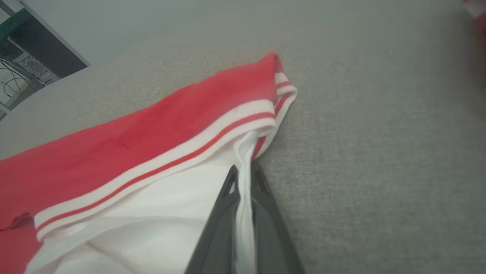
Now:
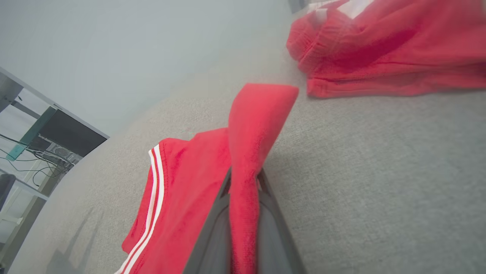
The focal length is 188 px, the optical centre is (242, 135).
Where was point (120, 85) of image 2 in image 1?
[113, 0]
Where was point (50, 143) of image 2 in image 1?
[22, 51]
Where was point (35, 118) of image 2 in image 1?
[8, 15]
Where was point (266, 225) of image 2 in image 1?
on the gripper
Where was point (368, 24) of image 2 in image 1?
out of view
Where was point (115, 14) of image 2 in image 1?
out of view
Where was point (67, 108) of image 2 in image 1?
[38, 13]
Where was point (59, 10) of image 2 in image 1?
out of view
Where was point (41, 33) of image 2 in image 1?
out of view
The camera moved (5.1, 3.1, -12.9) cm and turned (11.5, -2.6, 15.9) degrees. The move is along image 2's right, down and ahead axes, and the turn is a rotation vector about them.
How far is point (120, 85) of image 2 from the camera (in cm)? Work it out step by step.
Match in image 1: (113, 0)
Lens distortion: too large to triangulate
Depth ~ 69.6 cm
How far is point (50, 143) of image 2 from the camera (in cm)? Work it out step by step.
Match in image 1: (22, 51)
Lens distortion: too large to triangulate
Depth ~ 99.3 cm
